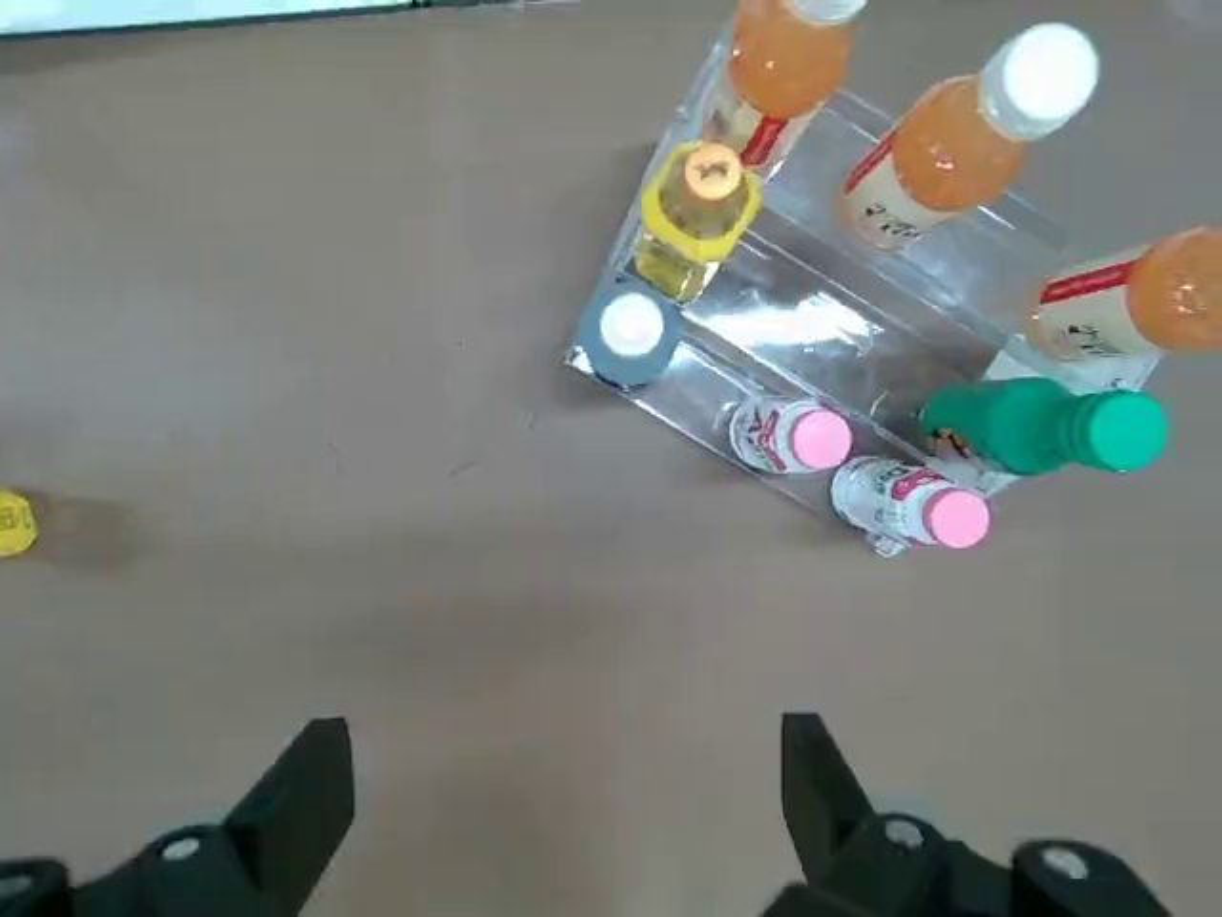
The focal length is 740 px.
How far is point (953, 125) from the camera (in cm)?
33.6
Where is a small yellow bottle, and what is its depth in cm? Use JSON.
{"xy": [701, 199], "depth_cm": 37.4}
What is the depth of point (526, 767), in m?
0.710
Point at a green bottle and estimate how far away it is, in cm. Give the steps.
Position in the image: (1012, 425)
Edge pixels: (1044, 379), (1044, 472)
Size in pixels = 472 − 379 = 93 px
Actual size ≈ 6.0 cm
Depth = focal length × actual size / size in pixels = 740 × 6.0 / 93 = 47.7 cm
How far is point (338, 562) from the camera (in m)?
0.696
